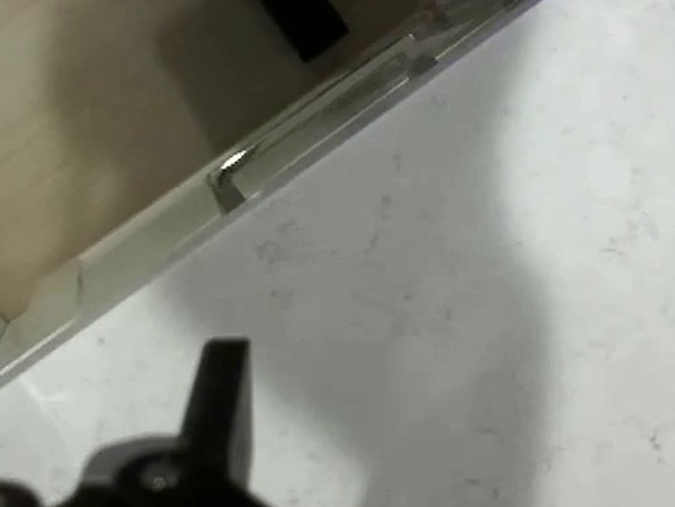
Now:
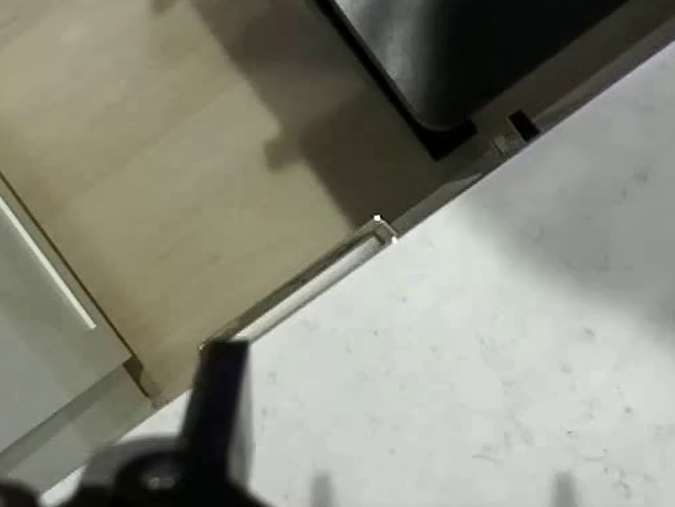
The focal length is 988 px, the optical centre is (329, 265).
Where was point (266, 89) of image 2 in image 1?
out of view
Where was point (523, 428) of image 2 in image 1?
[637, 225]
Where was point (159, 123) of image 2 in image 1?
out of view
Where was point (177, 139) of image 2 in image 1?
[17, 29]
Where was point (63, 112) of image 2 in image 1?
out of view
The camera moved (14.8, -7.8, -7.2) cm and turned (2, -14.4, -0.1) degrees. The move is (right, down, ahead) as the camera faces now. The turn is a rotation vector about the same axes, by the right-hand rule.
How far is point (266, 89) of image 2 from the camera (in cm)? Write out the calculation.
Same point in image 1: out of view, so can't triangulate
Estimated depth ~ 141.5 cm
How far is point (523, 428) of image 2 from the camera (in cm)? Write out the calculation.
Same point in image 1: (637, 225)
Lens distortion: small
Corrected for the turn = (637, 225) rotated by (-2, 14.4, 0.1) degrees = (939, 258)
Shift in x = 939 - 523 = 416 px
Pixels from centre = 939 - 329 = 610 px
Depth = (focal length * move right - pixels from centre * move ahead) / shift = (988 * 14.8 - 610 * (-7.2)) / 416 = (14622.4 - (-4392)) / 416 = 19014.4 / 416 = 45.7 cm
